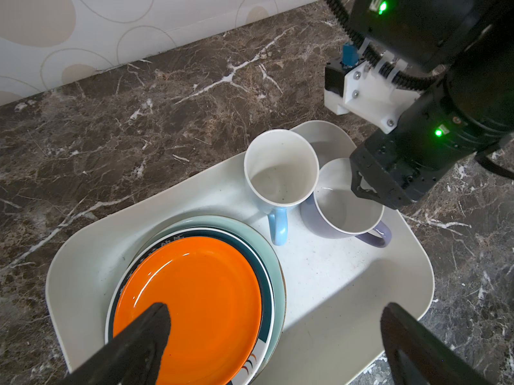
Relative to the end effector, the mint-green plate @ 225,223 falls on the left.
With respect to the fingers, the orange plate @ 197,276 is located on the left.
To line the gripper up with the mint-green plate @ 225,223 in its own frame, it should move 63mm to the left and 76mm down.
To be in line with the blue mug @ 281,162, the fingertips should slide 11mm to the right.
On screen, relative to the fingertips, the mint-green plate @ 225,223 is higher.
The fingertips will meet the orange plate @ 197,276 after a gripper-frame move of 88mm to the left, 107mm down and 124mm forward.
